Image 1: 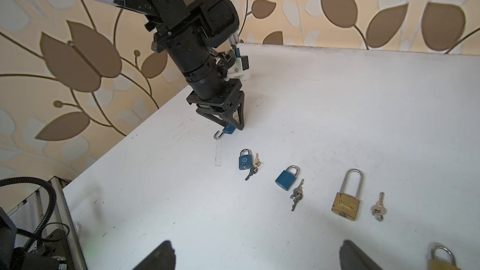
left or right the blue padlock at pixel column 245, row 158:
left
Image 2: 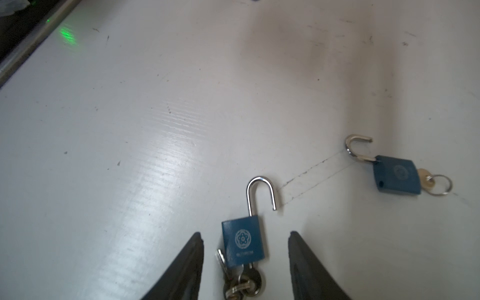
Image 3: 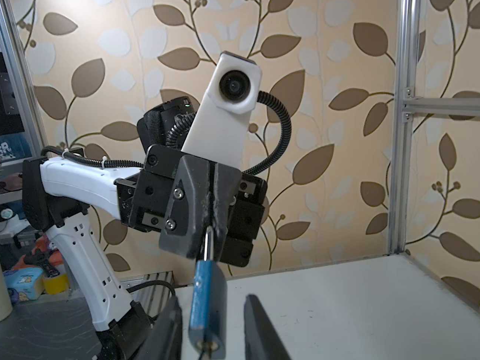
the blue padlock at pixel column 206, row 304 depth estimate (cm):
9
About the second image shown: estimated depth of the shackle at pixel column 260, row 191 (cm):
12
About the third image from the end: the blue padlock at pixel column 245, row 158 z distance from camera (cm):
35
